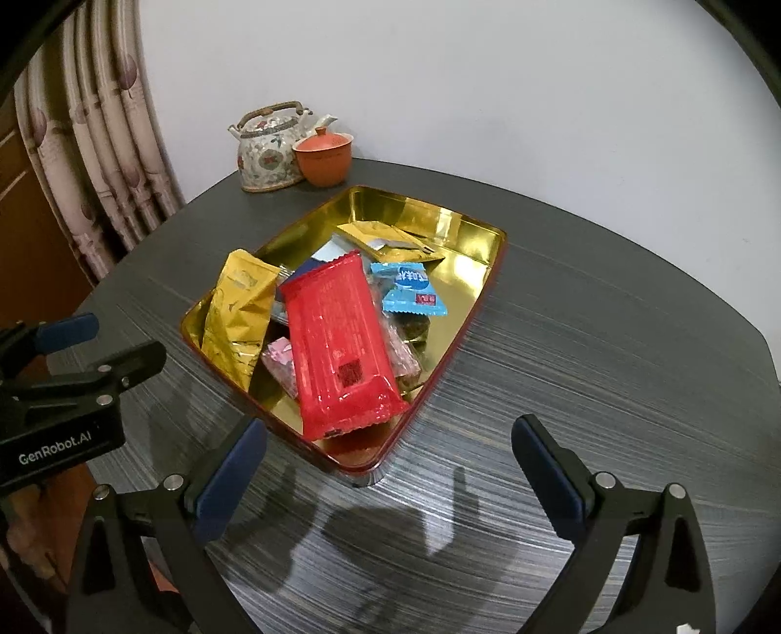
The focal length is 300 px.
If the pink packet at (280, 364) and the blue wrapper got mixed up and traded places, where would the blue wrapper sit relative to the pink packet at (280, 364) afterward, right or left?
left
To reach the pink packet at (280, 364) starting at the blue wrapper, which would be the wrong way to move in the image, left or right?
right
